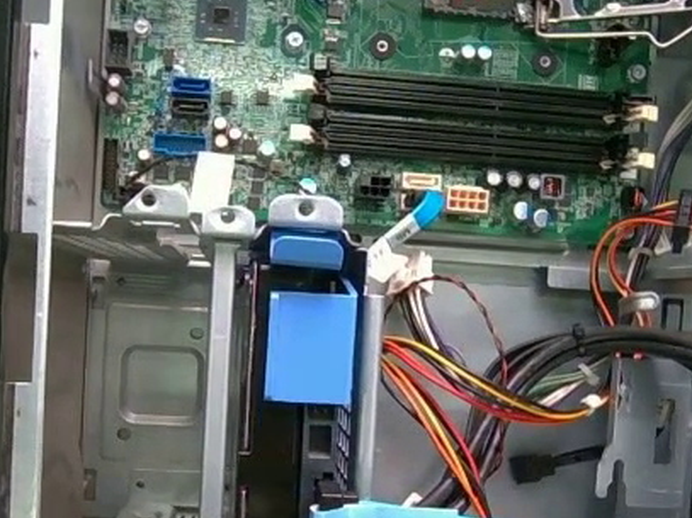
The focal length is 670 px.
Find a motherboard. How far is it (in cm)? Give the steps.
Location: (351, 50)
Endpoints: (104, 48), (647, 81)
Size in pixels = sqrt((647 - 104)^2 + (81 - 48)^2) = 544 px
Real size ≈ 24.4 cm
Depth = focal length * real size / size in pixels = 670 * 24.4 / 544 = 30.1 cm
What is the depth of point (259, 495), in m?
0.163
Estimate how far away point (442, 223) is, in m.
0.304
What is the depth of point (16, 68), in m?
0.138
